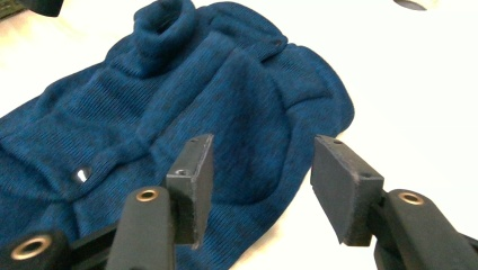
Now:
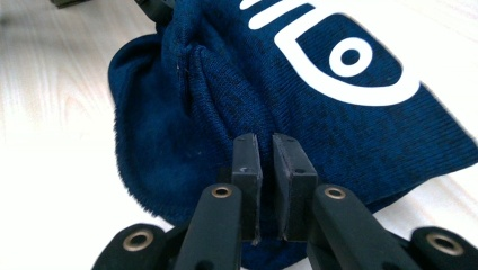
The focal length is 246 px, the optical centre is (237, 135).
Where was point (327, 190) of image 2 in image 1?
on the gripper
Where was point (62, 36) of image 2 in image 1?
out of view
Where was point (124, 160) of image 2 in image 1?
out of view
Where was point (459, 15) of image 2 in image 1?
[338, 19]
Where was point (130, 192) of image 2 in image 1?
out of view
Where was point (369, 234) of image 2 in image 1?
on the gripper
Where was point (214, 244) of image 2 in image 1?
on the gripper
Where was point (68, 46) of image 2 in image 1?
out of view
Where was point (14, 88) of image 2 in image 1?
out of view
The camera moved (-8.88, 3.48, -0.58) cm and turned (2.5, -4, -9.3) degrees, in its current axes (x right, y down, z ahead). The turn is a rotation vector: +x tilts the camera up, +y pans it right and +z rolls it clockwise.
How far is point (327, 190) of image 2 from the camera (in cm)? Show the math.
Match in image 1: it moves with the camera, so can't triangulate
Estimated depth ~ 7.1 cm
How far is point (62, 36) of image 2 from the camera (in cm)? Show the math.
Match in image 1: out of view, so can't triangulate
Estimated depth ~ 24.9 cm
